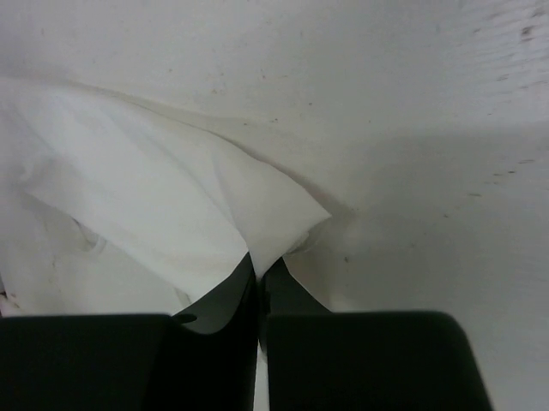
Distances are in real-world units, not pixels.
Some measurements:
* **distance the spot at column 208, row 321 to the spot at column 317, row 253:** 9.4 centimetres
* **dist the spot at column 423, row 276 to the spot at column 381, row 20:** 9.6 centimetres
* **depth to the spot at column 423, row 276:** 13.1 centimetres
